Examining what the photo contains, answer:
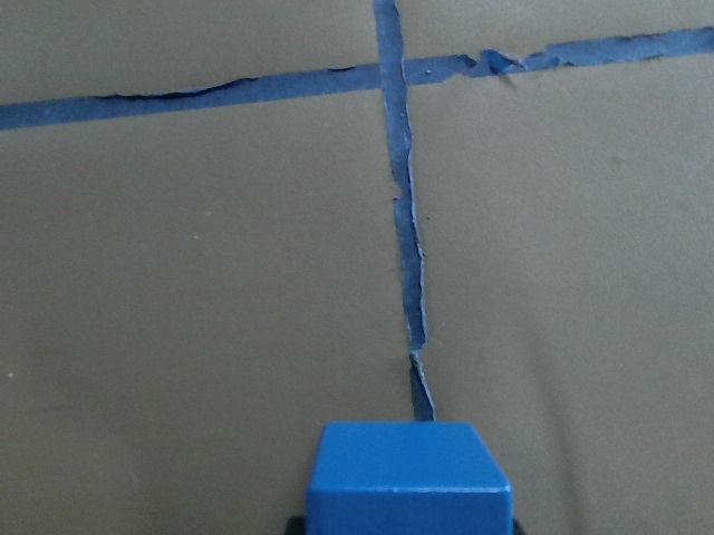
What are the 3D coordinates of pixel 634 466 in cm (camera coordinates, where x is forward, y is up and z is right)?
(18.6, -7.3, 10.0)

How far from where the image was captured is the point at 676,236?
7.45 inches

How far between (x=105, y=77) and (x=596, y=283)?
0.663 ft

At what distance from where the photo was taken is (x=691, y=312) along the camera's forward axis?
7.39 inches

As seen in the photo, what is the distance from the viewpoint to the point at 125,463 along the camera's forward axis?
0.632 ft

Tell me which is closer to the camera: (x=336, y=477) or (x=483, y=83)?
(x=336, y=477)

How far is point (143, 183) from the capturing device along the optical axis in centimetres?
19.7

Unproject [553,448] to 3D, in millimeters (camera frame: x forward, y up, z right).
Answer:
(187, -66, 71)

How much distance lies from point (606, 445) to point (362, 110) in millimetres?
153

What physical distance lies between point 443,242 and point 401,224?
1.7cm

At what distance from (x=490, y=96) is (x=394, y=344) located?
0.100 metres

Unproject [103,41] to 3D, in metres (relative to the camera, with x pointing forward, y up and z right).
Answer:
(0.200, 0.087, -0.099)

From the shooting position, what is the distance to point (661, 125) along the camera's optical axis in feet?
0.628

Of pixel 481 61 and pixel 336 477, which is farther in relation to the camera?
pixel 481 61

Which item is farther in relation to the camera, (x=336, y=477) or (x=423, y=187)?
(x=423, y=187)

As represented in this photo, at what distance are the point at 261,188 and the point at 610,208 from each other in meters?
0.130

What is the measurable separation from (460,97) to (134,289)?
14.3cm

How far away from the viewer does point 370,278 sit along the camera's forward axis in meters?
0.192

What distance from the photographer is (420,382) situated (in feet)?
0.623

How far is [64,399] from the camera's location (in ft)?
0.638

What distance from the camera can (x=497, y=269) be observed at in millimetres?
191
